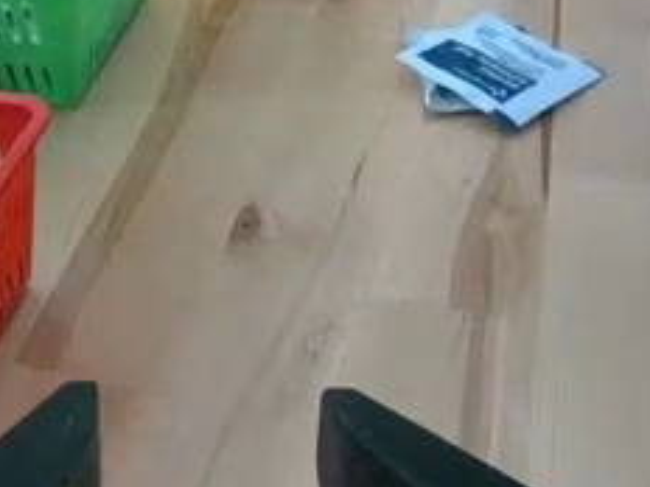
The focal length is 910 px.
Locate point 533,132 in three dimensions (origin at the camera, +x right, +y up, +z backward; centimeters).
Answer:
(6.4, 3.5, -31.0)

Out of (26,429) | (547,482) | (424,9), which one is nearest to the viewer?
(26,429)

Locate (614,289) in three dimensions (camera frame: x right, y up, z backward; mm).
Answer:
(75, -13, -262)

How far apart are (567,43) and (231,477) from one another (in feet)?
0.70

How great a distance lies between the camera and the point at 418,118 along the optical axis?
0.32 meters

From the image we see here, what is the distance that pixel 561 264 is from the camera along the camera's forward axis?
10.59 inches

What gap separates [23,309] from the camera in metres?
0.25

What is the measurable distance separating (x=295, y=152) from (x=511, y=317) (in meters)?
0.09

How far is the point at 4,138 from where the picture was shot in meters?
0.23

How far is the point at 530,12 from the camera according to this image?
364mm

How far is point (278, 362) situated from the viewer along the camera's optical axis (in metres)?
0.24

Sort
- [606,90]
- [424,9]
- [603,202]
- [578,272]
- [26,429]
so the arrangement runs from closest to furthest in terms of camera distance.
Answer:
[26,429] → [578,272] → [603,202] → [606,90] → [424,9]

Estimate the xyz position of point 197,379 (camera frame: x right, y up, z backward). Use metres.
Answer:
(-0.034, -0.035, -0.235)

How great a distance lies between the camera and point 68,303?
25.2 centimetres

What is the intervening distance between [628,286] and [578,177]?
4.5 centimetres

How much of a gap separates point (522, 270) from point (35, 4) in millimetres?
168

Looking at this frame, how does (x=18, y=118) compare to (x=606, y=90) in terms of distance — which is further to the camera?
(x=606, y=90)

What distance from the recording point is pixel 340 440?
9.7cm

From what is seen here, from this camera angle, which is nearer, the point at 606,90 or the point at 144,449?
the point at 144,449

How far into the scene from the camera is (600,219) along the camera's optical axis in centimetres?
28.2

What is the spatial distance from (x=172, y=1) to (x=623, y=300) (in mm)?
213

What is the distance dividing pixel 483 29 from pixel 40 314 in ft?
0.64

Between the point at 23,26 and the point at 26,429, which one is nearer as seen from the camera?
the point at 26,429
